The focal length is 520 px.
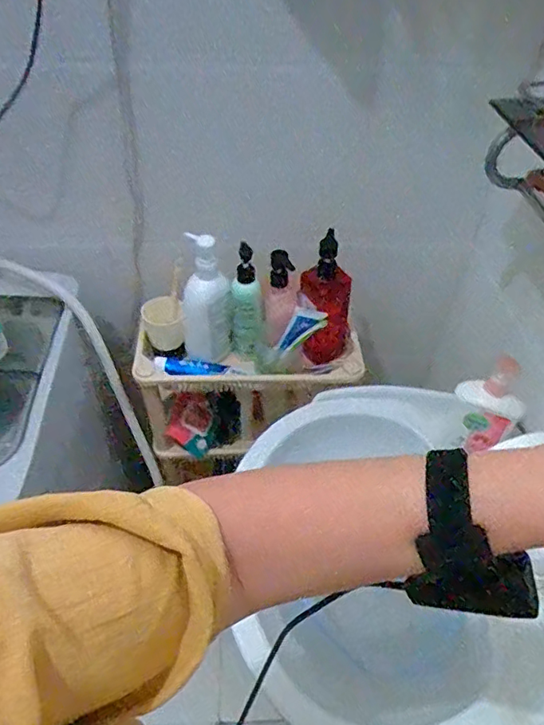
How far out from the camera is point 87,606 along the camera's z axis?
0.21 metres

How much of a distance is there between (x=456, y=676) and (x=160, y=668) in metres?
0.50

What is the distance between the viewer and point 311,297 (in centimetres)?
87.5

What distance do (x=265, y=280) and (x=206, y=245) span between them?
0.11 m

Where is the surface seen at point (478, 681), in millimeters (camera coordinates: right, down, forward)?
(238, 369, 601)

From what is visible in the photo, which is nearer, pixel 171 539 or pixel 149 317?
pixel 171 539

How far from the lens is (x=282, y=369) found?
0.89 m

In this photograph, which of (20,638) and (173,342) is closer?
(20,638)

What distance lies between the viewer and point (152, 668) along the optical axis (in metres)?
0.24

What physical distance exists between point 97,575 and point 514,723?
0.56 metres

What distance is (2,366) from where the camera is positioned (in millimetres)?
815

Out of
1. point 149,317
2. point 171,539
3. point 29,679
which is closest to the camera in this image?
point 29,679

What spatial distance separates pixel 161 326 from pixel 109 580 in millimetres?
709

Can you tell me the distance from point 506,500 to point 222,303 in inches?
26.65

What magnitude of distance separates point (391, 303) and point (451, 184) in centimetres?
28.2

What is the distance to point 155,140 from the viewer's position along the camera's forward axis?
27.46 inches

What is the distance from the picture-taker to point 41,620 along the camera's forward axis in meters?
0.20

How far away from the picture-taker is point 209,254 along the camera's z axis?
82.7 centimetres

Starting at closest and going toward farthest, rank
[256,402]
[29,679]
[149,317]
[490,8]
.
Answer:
[29,679] → [490,8] → [149,317] → [256,402]

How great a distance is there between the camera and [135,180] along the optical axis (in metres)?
0.78

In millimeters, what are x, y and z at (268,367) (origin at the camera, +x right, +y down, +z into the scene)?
(-6, 9, 882)

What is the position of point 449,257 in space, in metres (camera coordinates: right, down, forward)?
(0.345, -0.204, 1.012)

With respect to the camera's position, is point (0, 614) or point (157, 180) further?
point (157, 180)
